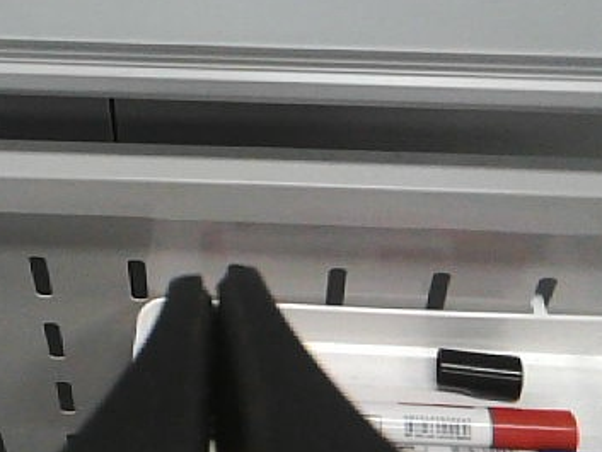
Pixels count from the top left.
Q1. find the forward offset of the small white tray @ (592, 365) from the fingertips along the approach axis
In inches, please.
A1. 7.1 in along the approach axis.

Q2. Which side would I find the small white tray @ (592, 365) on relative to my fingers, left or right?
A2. That's right.

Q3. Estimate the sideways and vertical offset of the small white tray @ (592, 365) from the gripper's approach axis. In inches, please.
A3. Go 6.0 in right and 5.7 in down.

